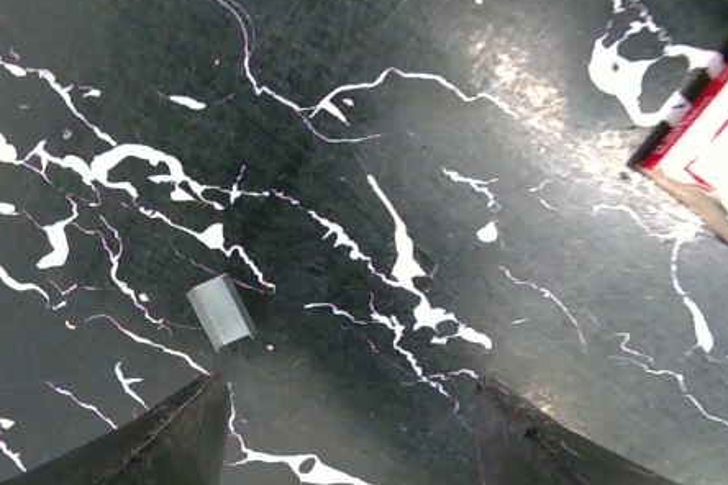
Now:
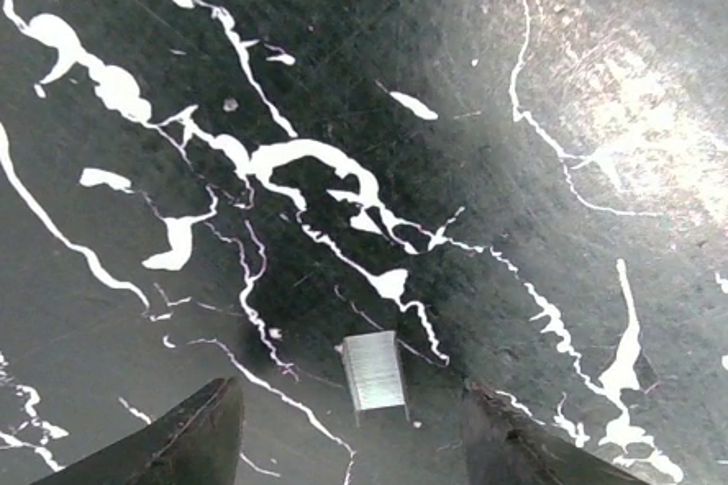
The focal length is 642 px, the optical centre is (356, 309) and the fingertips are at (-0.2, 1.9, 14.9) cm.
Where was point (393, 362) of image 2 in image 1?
[234, 299]
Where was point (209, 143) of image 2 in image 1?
[60, 164]
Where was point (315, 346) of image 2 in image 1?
[175, 300]
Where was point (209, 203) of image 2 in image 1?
[71, 208]
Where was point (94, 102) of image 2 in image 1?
out of view
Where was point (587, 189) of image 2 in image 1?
[325, 129]
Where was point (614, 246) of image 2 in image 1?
[361, 167]
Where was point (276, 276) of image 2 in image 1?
[131, 251]
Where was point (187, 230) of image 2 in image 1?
[61, 232]
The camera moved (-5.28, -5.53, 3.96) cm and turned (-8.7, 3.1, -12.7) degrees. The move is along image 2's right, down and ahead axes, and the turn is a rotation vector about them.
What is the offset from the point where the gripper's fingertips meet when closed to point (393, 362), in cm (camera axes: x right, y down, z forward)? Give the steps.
Same point in image 1: (234, 299)
Lens distortion: small
Without the rotation = (234, 299) rotated by (8.7, -3.1, 12.7) degrees = (212, 169)
Shift in y = 169 - 362 = -193 px
Pixels from centre = 169 - 309 = -140 px
Depth = (focal length * move down - pixels from centre * move ahead) / shift = (642 * (-5.53) - (-140) * 3.96) / (-193) = (-3550.26 - (-554.4)) / (-193) = -2995.86 / (-193) = 15.5 cm
Right of the camera = (x - centre x) * depth / focal length = (393 - 356) * 15.5 / 642 = 0.9 cm
Down from the camera = (y - centre y) * depth / focal length = (362 - 309) * 15.5 / 642 = 1.3 cm
Offset = (right, down, depth) - fingertips = (0.9, 1.3, 15.5) - (-0.2, 1.9, 14.9) = (1.1, -0.6, 0.6) cm
Between the fingers? maybe
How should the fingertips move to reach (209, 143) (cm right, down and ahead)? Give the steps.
Same point in image 1: (60, 164)
Lens distortion: small
Without the rotation = (60, 164) rotated by (8.7, -3.1, 12.7) degrees = (53, -20)
Shift in y = -20 - 143 = -163 px
Pixels from centre = -20 - 309 = -329 px
Depth = (focal length * move down - pixels from centre * move ahead) / shift = (642 * (-5.53) - (-329) * 3.96) / (-163) = (-3550.26 - (-1302.84)) / (-163) = -2247.42 / (-163) = 13.8 cm
Right of the camera = (x - centre x) * depth / focal length = (209 - 356) * 13.8 / 642 = -3.2 cm
Down from the camera = (y - centre y) * depth / focal length = (143 - 309) * 13.8 / 642 = -3.6 cm
Offset = (right, down, depth) - fingertips = (-3.2, -3.6, 13.8) - (-0.2, 1.9, 14.9) = (-3.0, -5.5, -1.1) cm
Between the fingers? no
